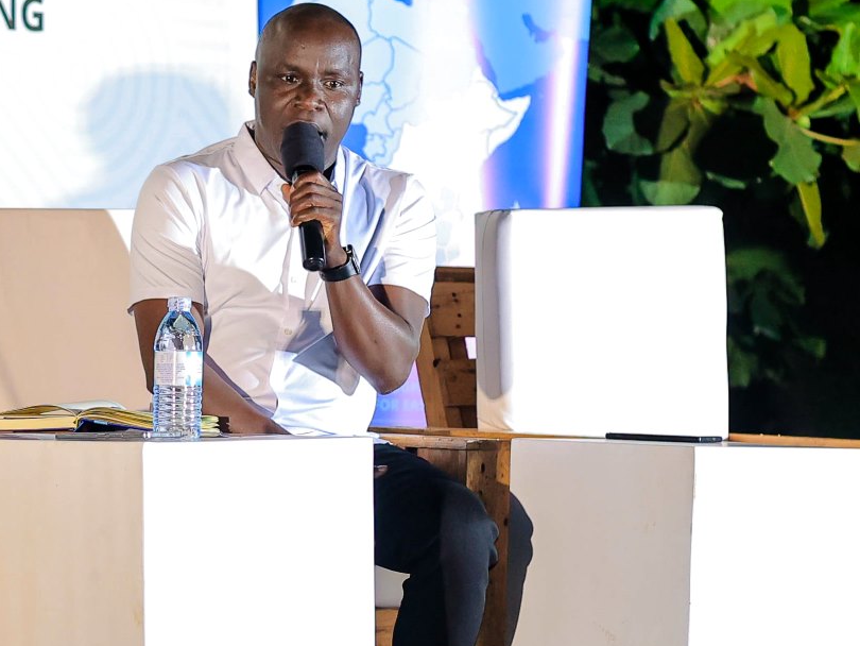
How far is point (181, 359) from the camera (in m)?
5.242
